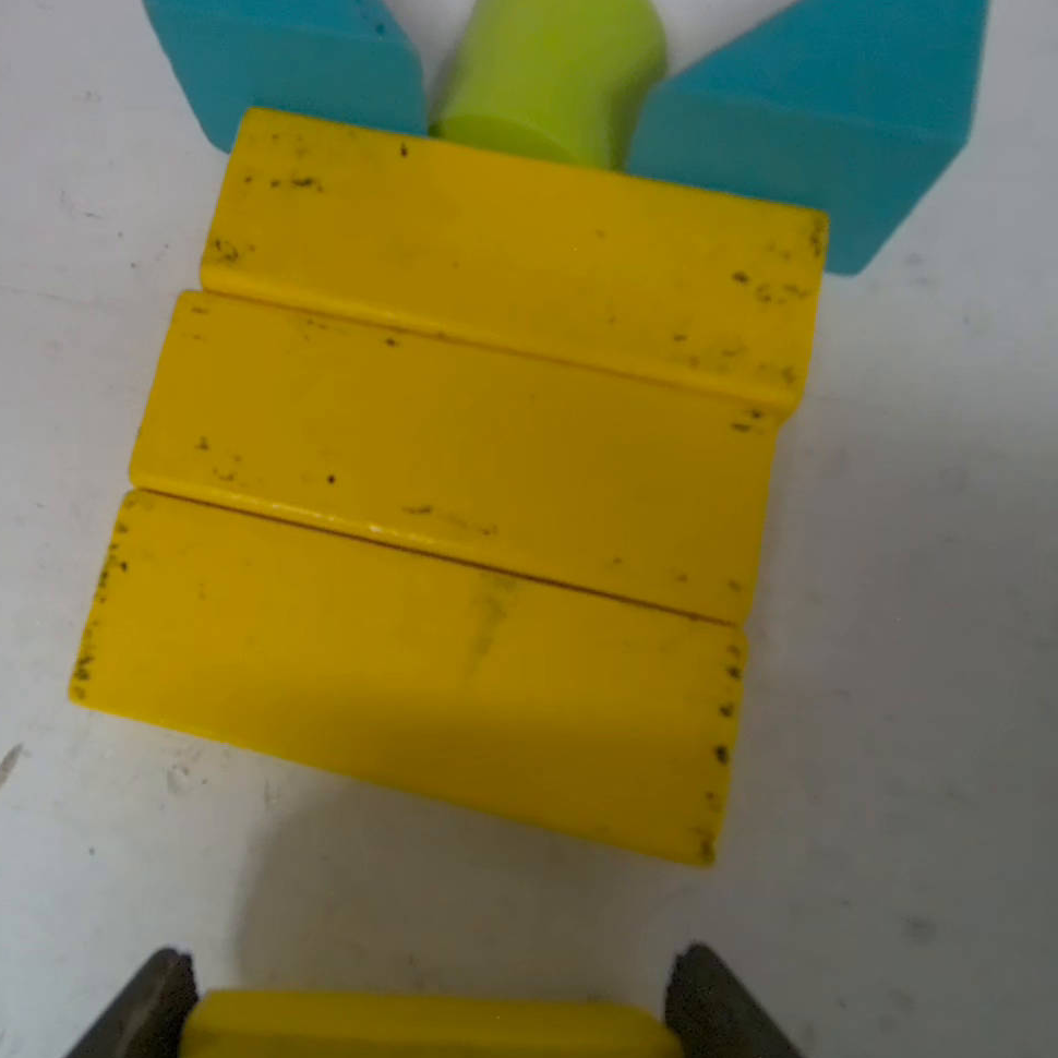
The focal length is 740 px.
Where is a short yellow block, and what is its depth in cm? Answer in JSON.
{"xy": [537, 468], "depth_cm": 10.4}
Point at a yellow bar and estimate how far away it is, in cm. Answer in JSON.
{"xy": [594, 267], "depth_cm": 10.7}
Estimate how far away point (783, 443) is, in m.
0.117
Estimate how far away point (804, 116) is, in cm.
9.6
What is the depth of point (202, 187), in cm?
13.1
